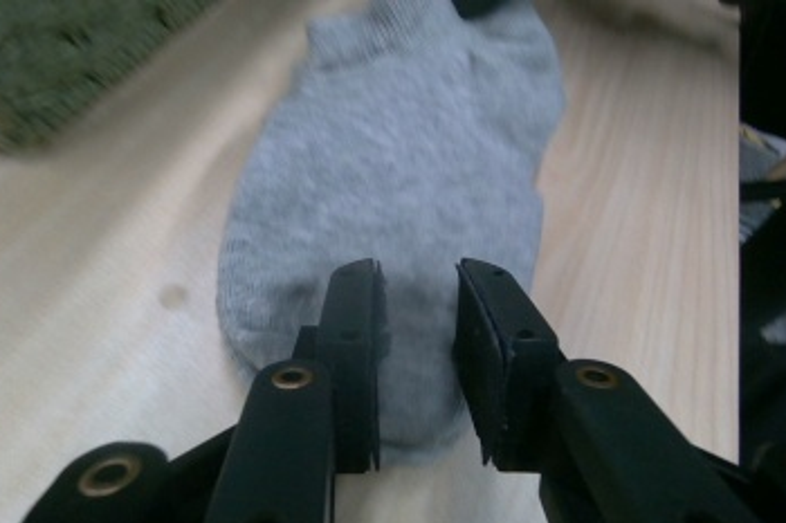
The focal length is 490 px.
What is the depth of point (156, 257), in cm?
11.7
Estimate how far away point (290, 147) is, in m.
0.12
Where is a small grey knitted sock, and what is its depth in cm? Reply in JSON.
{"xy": [389, 178], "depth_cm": 11.9}
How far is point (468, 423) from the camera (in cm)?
10.0
